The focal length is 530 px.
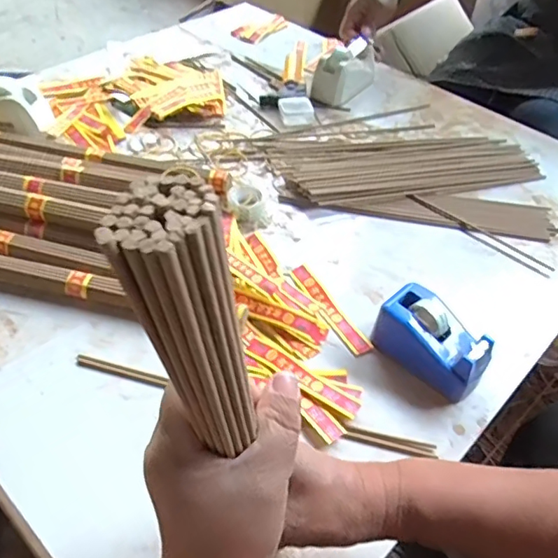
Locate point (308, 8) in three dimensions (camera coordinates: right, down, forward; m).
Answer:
(0.071, -0.647, 1.296)

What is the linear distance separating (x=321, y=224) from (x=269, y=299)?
5.68 inches

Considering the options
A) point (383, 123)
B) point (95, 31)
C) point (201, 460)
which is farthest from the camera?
point (95, 31)

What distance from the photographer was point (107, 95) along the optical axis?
2.470 ft

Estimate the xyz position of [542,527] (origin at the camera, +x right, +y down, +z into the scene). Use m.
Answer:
(0.143, 0.135, 0.283)

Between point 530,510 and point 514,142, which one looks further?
point 514,142

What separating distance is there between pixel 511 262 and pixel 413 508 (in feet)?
1.200

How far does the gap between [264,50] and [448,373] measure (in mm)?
682

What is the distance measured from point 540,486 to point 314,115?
58.1cm

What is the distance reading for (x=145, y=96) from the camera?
0.747m

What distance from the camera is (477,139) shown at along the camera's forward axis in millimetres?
752

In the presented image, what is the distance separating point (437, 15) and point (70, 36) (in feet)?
4.224

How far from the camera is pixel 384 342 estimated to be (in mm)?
487

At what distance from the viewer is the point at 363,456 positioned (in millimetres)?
422

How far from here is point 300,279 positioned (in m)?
0.548

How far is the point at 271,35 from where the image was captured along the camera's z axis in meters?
0.943

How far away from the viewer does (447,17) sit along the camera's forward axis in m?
1.172

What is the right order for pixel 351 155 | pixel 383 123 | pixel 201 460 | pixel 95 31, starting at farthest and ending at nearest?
pixel 95 31 > pixel 383 123 > pixel 351 155 > pixel 201 460

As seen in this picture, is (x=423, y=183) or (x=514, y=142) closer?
(x=423, y=183)

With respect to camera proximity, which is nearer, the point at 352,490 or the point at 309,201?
the point at 352,490

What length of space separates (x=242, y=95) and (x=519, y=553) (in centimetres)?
69.6

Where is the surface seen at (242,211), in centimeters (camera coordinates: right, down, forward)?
(-4.1, -7.5, 60.4)

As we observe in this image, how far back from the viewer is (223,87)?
81.2 centimetres
